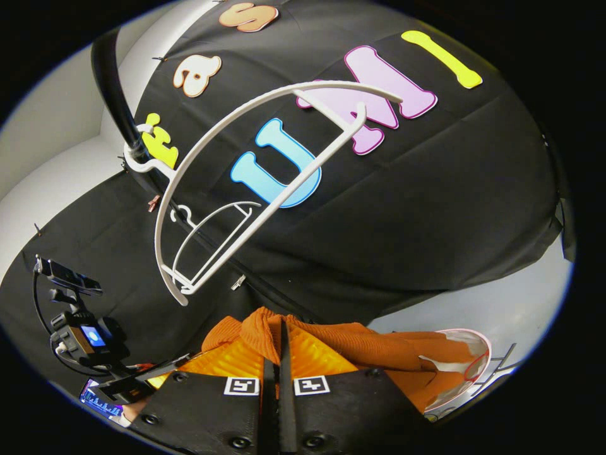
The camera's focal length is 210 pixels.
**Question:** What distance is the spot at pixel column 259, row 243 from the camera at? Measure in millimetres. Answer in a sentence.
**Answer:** The range from the camera to the spot at pixel column 259, row 243 is 934 millimetres.

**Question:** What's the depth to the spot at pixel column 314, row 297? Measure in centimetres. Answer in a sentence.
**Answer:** The spot at pixel column 314, row 297 appears at a camera distance of 110 centimetres.

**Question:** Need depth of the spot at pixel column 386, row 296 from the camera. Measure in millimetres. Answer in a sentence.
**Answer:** The camera is separated from the spot at pixel column 386, row 296 by 965 millimetres.

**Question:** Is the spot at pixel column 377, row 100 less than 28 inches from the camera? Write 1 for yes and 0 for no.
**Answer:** 1

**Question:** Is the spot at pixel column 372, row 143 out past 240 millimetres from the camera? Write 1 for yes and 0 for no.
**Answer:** 1

